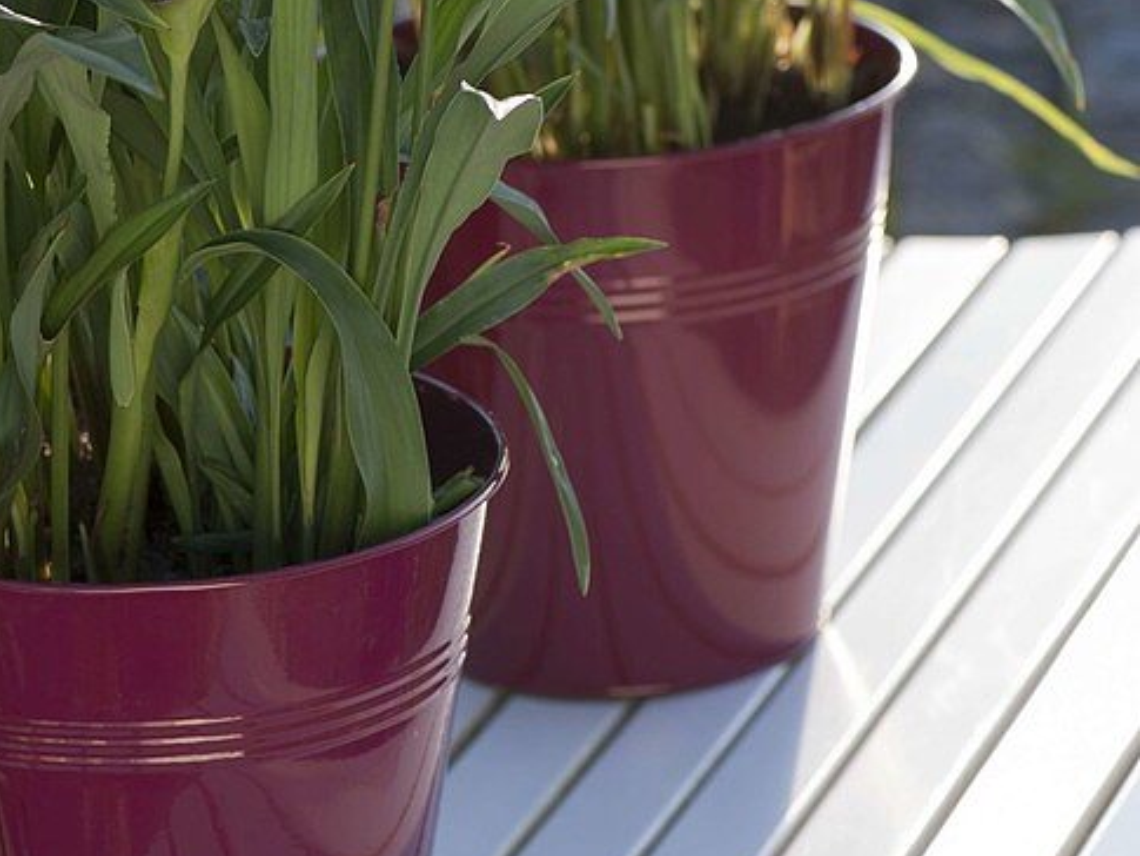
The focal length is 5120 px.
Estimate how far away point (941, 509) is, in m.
1.836
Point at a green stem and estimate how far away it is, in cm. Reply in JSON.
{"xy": [146, 332], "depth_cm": 136.7}
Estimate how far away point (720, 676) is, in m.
1.710
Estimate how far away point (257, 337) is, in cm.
141.3
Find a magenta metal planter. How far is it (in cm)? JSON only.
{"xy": [153, 826], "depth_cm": 139.0}
